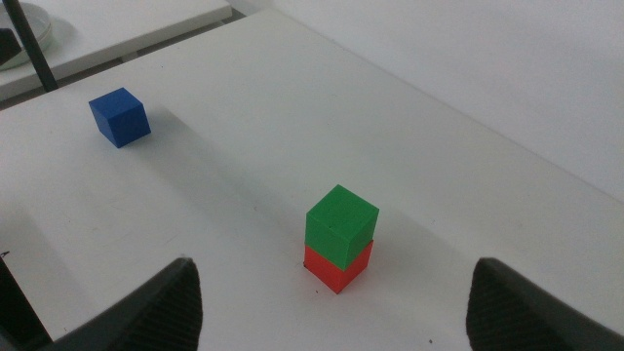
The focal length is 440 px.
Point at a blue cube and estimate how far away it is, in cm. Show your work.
Position in the image: (118, 110)
Edge pixels: (110, 93), (131, 140)
Span in pixels = sqrt((131 - 110)^2 + (140 - 93)^2) = 51 px
Actual span ≈ 6.9 cm
Distance = focal length * actual span / span in pixels = 440 * 6.9 / 51 = 59.5 cm
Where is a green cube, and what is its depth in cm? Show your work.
Position in the image: (341, 218)
Edge pixels: (320, 253), (359, 197)
Span in pixels = sqrt((359 - 320)^2 + (253 - 197)^2) = 68 px
Actual span ≈ 6.7 cm
Distance = focal length * actual span / span in pixels = 440 * 6.7 / 68 = 43.4 cm
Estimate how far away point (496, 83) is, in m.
0.625
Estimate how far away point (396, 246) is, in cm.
51.4
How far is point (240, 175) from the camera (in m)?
0.576
